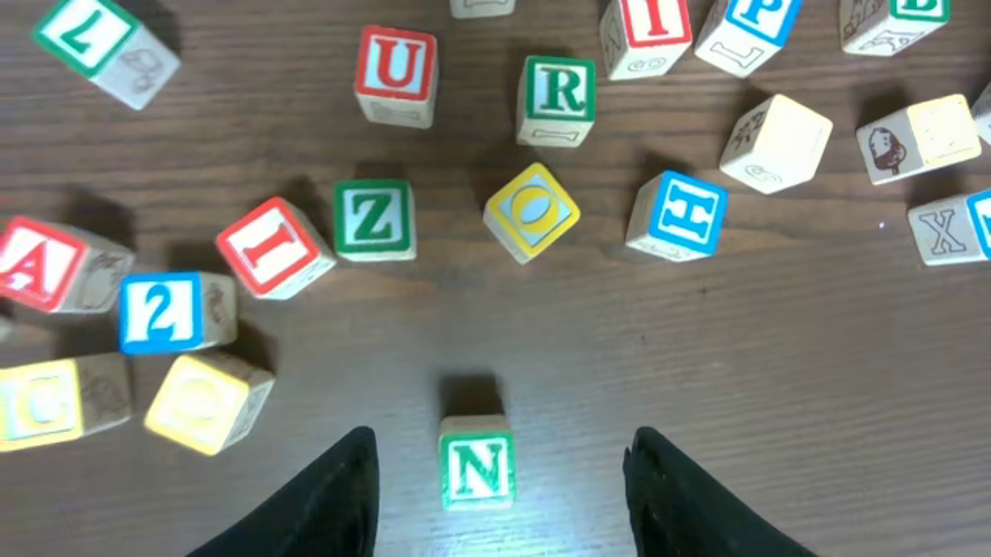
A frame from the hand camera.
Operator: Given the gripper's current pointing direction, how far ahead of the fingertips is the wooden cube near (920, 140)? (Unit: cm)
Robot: 16.1 centimeters in the pointing direction.
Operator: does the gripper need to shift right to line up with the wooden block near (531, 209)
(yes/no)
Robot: Yes.
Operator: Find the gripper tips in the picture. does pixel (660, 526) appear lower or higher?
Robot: Pixel (660, 526) is lower in the picture.
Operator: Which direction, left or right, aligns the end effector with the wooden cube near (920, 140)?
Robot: Should be right.
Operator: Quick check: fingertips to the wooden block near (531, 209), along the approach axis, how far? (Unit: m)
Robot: Still 0.128 meters.
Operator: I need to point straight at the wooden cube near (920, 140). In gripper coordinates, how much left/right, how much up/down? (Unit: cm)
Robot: Move the gripper 19.2 centimeters to the right and 3.0 centimeters up.
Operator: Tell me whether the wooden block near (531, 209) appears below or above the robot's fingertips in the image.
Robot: In the image, the wooden block near (531, 209) is above the robot's fingertips.
